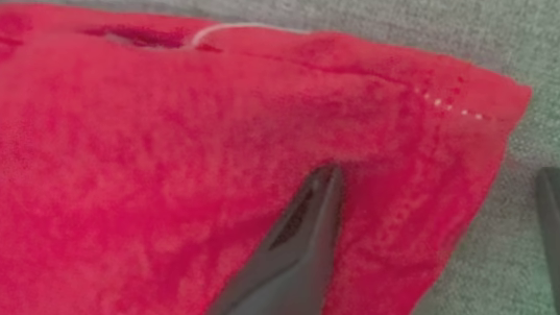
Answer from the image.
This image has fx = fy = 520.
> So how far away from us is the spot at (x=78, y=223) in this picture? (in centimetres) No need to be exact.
approx. 11 cm
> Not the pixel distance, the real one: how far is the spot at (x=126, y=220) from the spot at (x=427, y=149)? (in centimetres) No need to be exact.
approx. 5 cm
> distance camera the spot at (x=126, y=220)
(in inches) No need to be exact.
approx. 4 in
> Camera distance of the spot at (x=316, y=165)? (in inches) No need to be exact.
approx. 4 in
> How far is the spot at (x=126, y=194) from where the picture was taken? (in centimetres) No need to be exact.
approx. 10 cm
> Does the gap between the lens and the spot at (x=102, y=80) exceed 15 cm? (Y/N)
N
